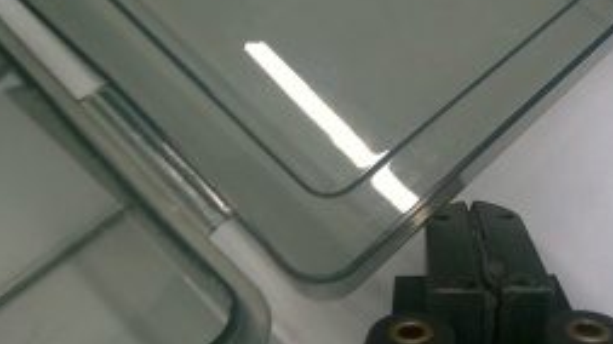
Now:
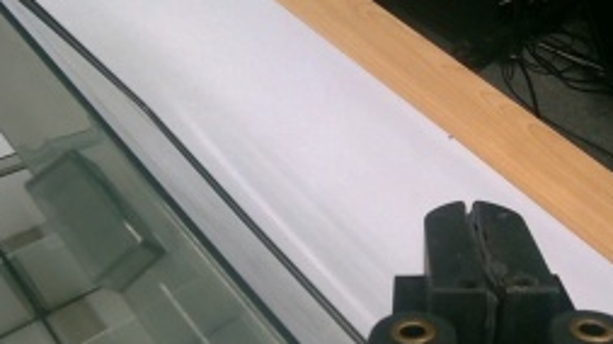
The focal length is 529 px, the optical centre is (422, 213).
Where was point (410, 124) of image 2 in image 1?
out of view
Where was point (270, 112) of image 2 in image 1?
out of view
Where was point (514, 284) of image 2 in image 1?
on the gripper
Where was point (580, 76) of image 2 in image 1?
out of view
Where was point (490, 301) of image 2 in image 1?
on the gripper
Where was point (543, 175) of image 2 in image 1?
out of view
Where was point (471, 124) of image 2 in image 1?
out of view
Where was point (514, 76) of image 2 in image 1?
out of view
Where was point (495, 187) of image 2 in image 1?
out of view
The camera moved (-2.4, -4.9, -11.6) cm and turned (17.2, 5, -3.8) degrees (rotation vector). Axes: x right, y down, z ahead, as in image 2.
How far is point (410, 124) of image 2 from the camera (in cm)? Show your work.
Match in image 1: out of view, so can't triangulate
Depth by eye ≈ 34.6 cm
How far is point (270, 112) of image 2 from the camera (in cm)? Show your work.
Match in image 1: out of view, so can't triangulate
Depth by eye ≈ 32.7 cm
